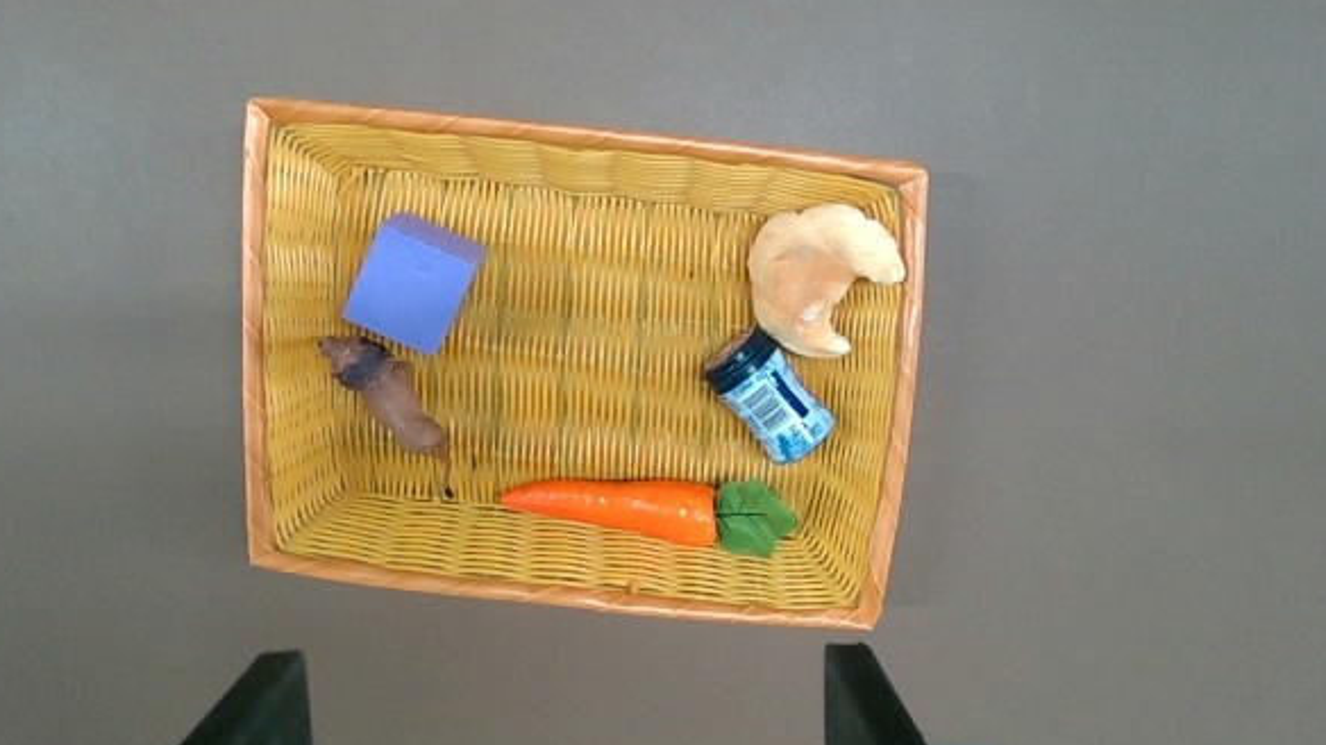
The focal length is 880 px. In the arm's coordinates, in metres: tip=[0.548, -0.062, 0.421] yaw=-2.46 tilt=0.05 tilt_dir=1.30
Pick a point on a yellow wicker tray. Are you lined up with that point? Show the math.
Yellow wicker tray: pixel (577, 155)
Spot straight below the gripper: (628, 340)
Offset right in the picture ~ -0.027 m
Offset up in the picture ~ 0.116 m
Picture right, in the arm's axes = (cos(yaw), sin(yaw)) = (cos(-2.46), sin(-2.46)) = (-0.777, -0.630)
Picture up, in the arm's axes = (-sin(yaw), cos(yaw)) = (0.630, -0.777)
Move = offset right * picture right + offset up * picture up = -0.027 * (-0.777, -0.630) + 0.116 * (0.630, -0.777) = (0.094, -0.073) m
Goal = tip + move = (0.548, -0.062) + (0.094, -0.073) = (0.642, -0.135) m
Distance to move = sqrt(0.094**2 + (-0.073)**2) = 0.119 m
Lined up (within 0.02 m)? 0.119 >= 0.02, so no
